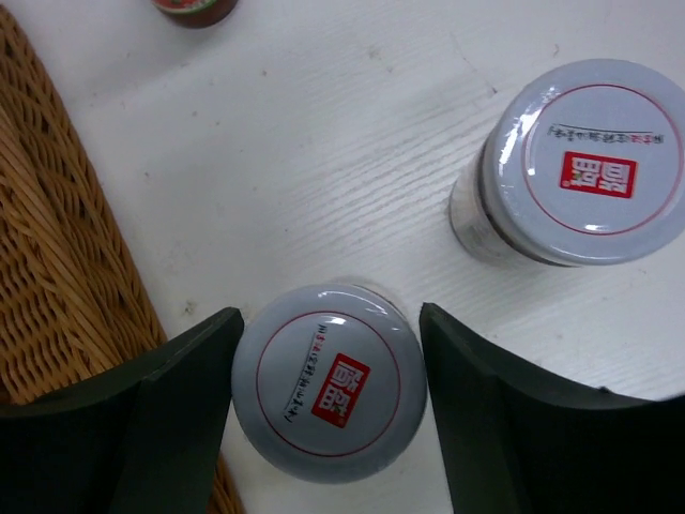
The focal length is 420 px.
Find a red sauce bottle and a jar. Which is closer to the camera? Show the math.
Red sauce bottle: pixel (200, 18), depth ≈ 22.8 cm
Jar: pixel (574, 181), depth ≈ 12.0 cm
Comparison: 12.0 < 22.8
Closer: jar
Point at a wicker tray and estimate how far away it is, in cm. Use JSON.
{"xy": [77, 313], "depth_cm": 17.2}
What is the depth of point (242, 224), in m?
0.230
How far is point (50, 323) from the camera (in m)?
0.231
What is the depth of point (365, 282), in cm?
22.2
